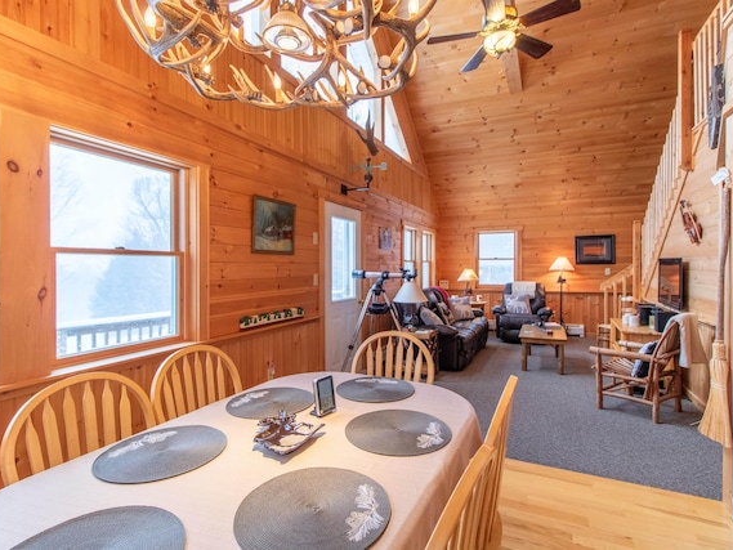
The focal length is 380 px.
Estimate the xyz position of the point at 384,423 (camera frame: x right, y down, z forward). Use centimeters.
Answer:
(7, 56, 143)

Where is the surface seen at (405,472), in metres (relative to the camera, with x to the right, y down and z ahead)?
(0.11, 0.58, 1.10)

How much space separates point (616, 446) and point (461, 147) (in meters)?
5.25

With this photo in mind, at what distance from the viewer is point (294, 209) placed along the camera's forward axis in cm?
346

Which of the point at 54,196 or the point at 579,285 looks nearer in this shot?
the point at 54,196

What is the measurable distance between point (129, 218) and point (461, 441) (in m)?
2.20

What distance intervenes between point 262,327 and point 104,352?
1194 millimetres

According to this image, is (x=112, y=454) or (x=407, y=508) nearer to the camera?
(x=407, y=508)

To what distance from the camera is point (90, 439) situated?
1.37m

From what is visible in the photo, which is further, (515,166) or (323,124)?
(515,166)

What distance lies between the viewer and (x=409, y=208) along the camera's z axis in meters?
6.41

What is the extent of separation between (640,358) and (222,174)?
3.68m

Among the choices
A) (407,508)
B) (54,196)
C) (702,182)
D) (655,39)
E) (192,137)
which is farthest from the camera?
(655,39)

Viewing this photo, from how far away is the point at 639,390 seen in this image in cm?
378

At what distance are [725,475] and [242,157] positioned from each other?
355 cm

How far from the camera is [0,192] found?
161 cm

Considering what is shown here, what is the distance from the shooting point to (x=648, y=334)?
3.94m

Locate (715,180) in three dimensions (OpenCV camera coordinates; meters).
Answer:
(1.87, -0.51, 2.03)

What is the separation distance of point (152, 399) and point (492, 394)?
10.6 feet

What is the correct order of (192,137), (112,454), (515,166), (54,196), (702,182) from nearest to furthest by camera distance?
(112,454)
(54,196)
(192,137)
(702,182)
(515,166)

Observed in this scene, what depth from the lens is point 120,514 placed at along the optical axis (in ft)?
2.99

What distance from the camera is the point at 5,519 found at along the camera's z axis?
2.90 feet

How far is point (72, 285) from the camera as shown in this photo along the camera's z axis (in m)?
1.97
